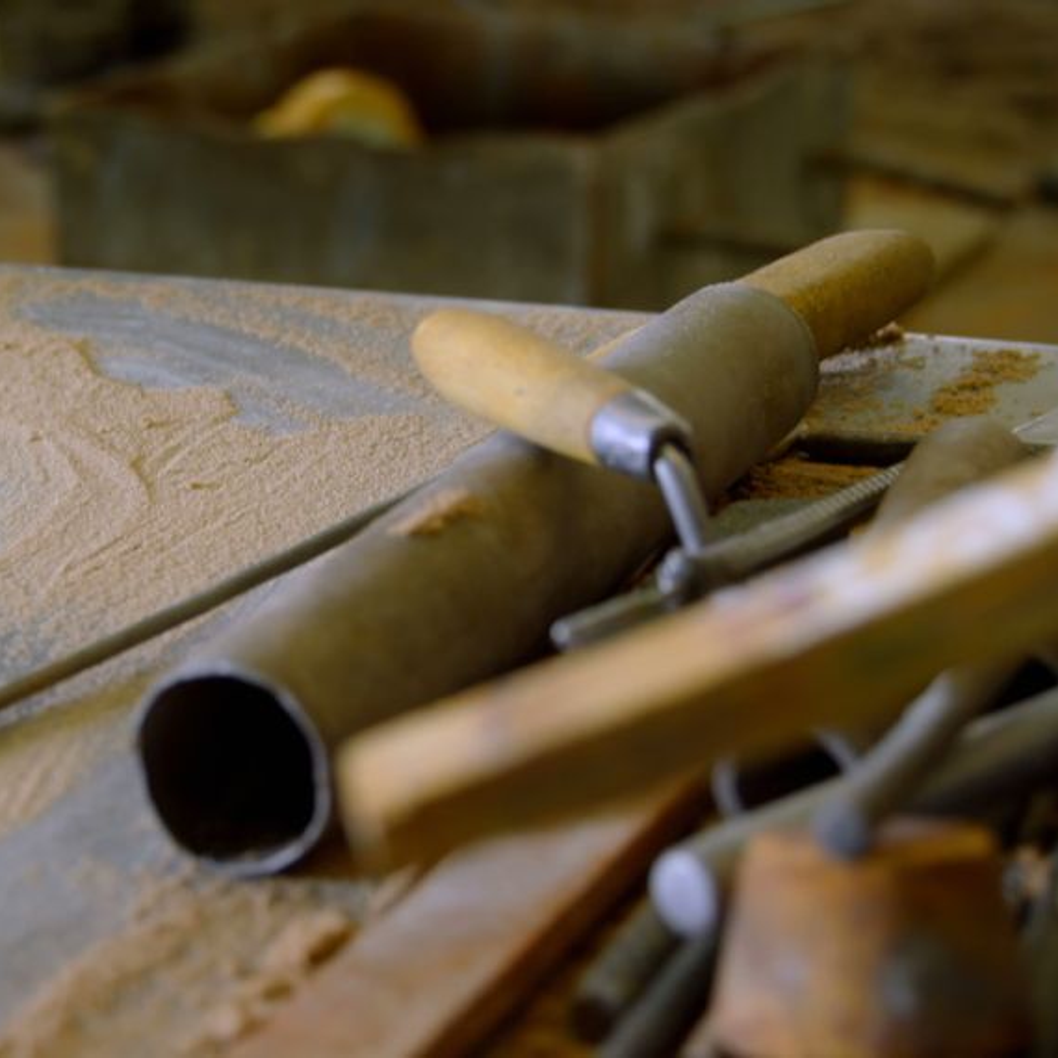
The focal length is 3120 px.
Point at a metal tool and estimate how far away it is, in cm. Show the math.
Position in the image: (487, 557)
Edge pixels: (156, 810), (914, 240)
Apparent size = √((914 - 156)² + (810 - 240)²) = 948 px
True size ≈ 34.1 cm
Depth = focal length × true size / apparent size = 3120 × 34.1 / 948 = 112.2 cm
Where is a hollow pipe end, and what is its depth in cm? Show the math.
Position in the image: (234, 771)
Edge pixels: (164, 682), (301, 858)
Apparent size = √((301 - 164)² + (858 - 682)²) = 223 px
True size ≈ 7.9 cm
Depth = focal length × true size / apparent size = 3120 × 7.9 / 223 = 110.5 cm
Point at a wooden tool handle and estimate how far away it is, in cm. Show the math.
Position in the image: (515, 379)
Edge pixels: (414, 331), (593, 416)
Apparent size = √((593 - 414)² + (416 - 331)²) = 198 px
True size ≈ 7.5 cm
Depth = focal length × true size / apparent size = 3120 × 7.5 / 198 = 118.2 cm
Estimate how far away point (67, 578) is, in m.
1.261
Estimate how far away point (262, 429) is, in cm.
141.3
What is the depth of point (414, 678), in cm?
107.8
